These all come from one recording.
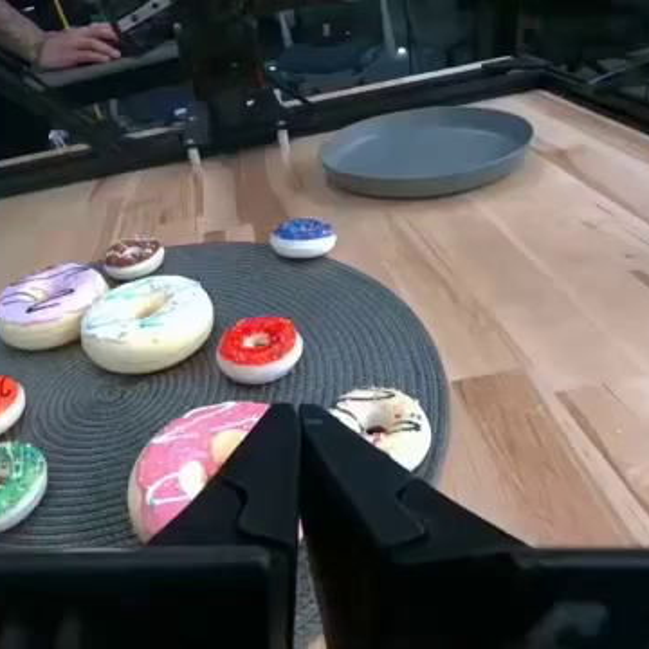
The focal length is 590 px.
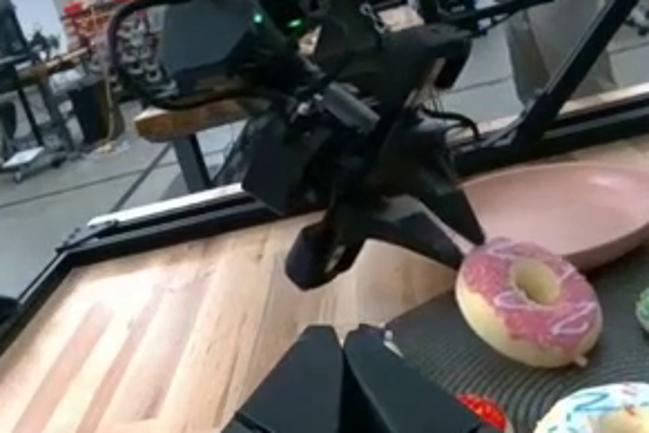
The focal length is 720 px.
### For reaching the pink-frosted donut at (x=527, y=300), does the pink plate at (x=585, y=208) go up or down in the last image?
down

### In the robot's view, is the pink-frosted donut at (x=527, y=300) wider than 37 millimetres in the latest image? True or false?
true

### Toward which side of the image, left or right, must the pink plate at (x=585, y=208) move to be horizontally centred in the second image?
left

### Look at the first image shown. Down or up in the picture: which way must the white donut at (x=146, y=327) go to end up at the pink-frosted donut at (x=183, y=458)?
down

